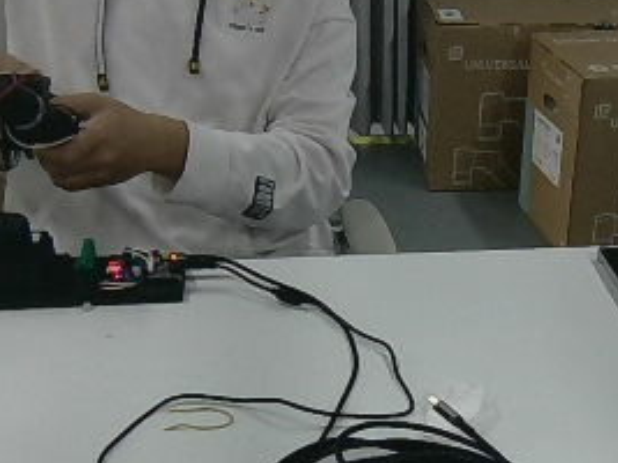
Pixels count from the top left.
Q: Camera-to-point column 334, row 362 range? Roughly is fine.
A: ~952 millimeters.
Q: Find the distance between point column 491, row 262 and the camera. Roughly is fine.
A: ~1117 millimeters.
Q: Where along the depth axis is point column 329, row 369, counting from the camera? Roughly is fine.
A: ~945 millimeters.
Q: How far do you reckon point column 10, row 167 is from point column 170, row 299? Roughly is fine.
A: ~262 millimeters.
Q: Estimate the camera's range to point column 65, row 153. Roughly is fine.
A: ~1197 millimeters.
